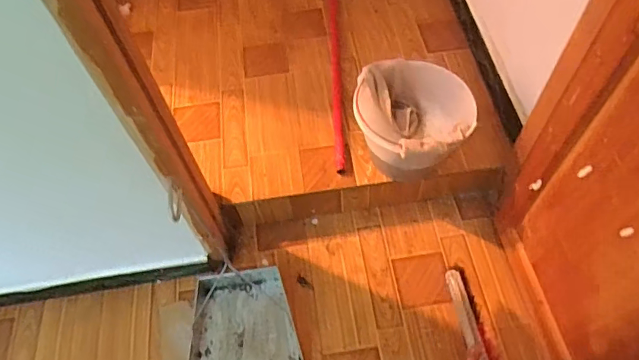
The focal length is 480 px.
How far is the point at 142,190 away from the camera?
1.823 meters

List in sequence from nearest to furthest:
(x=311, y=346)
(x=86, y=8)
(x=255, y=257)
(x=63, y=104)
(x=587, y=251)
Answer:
(x=86, y=8), (x=587, y=251), (x=311, y=346), (x=255, y=257), (x=63, y=104)

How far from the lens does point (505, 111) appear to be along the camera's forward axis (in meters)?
1.360

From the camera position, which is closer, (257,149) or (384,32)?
(257,149)

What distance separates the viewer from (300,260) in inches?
53.71

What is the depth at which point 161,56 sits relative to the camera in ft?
5.357

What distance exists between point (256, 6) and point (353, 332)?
116.1 cm

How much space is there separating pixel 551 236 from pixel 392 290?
43.9 cm

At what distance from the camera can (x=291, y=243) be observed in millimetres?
1403

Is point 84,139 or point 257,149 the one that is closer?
point 257,149

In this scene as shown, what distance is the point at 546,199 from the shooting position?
3.441 ft

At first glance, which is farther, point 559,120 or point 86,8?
point 559,120

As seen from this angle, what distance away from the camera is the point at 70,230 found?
1713 mm

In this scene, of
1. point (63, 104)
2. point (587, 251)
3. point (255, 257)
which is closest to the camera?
point (587, 251)

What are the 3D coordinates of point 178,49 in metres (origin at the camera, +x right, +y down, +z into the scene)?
(-0.488, -0.451, 1.644)

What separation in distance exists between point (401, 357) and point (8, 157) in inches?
52.66

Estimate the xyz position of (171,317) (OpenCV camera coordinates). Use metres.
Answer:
(-0.404, 0.377, 1.302)

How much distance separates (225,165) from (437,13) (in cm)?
90.7

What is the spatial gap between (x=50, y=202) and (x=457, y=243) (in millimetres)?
1334

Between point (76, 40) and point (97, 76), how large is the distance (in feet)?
0.227

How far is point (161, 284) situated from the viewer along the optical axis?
1.347 m

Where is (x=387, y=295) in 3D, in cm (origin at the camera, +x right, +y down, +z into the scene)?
(18.5, 31.5, 129.4)

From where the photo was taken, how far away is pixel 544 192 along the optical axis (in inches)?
41.33
